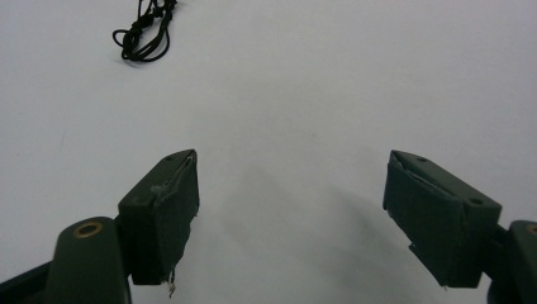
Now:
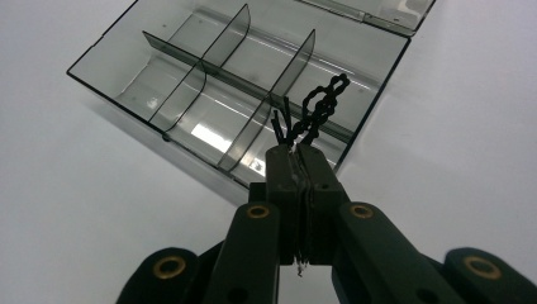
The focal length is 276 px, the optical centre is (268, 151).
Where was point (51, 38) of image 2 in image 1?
out of view
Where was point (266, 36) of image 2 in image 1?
out of view
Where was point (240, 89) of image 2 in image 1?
out of view
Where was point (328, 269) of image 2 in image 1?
out of view
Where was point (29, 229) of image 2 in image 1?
out of view
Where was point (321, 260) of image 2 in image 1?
on the gripper
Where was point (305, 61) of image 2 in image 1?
out of view
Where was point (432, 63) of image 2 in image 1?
out of view
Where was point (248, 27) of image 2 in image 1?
out of view
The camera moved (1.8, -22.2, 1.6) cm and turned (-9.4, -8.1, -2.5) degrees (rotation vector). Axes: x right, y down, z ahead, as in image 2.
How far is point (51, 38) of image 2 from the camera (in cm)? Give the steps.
In image 1: out of view, so can't triangulate
Depth ≈ 25.6 cm
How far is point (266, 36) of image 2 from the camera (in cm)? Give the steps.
In image 1: out of view, so can't triangulate
Depth ≈ 22.3 cm
